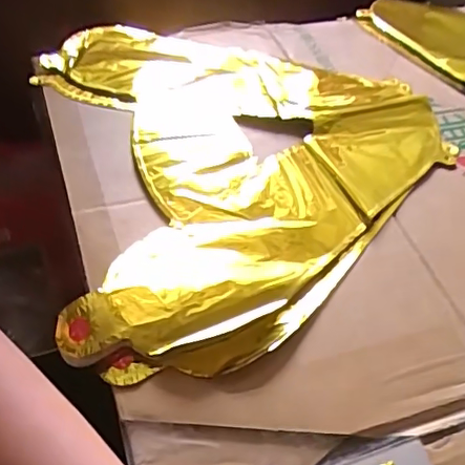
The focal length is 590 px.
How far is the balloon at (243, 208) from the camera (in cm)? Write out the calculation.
Edges: (33, 84), (406, 84)
Real span ≈ 32.2 cm
Span in the image = 406 - 33 = 373 px
Depth = focal length × real span / span in the image = 590 × 32.2 / 373 = 50.9 cm
